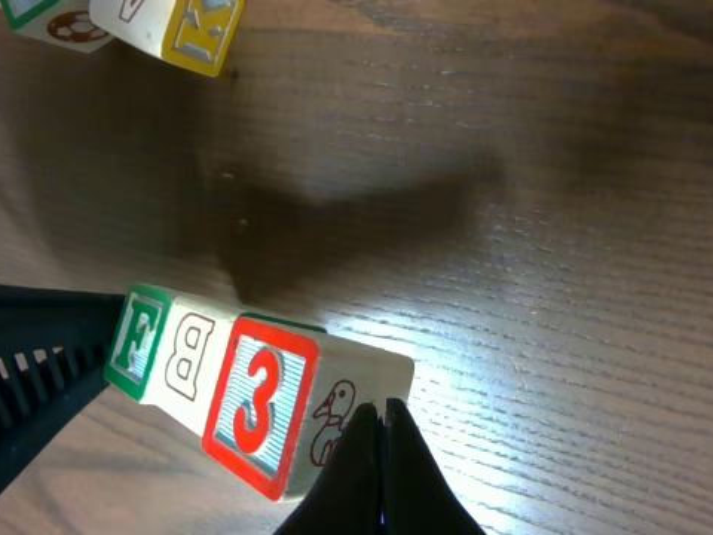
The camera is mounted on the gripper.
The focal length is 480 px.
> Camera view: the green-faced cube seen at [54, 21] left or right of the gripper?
Left
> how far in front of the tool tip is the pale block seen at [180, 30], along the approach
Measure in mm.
90 millimeters
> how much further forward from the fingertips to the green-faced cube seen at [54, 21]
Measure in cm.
10.8 centimeters
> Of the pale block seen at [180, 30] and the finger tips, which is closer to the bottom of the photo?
The finger tips
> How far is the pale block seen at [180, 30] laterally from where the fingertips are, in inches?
Left 2.3 inches
